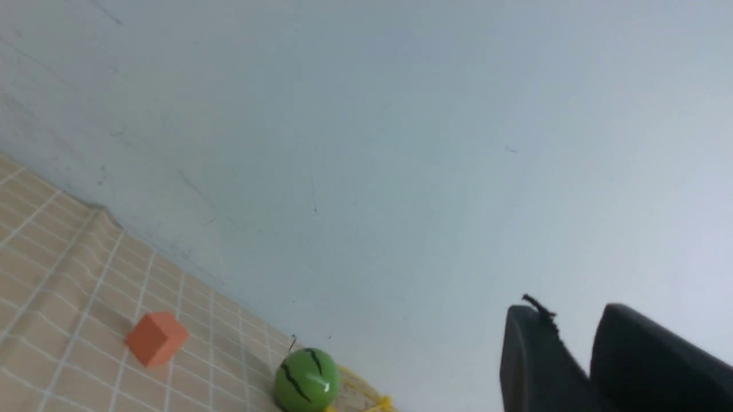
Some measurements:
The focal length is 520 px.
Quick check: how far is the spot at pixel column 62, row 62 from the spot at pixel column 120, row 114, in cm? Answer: 8.8 cm.
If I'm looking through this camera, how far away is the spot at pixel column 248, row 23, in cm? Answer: 68.3 cm.
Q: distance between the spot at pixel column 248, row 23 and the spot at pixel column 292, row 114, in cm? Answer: 13.0 cm.
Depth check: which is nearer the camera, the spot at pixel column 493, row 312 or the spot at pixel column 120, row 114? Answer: The spot at pixel column 120, row 114.
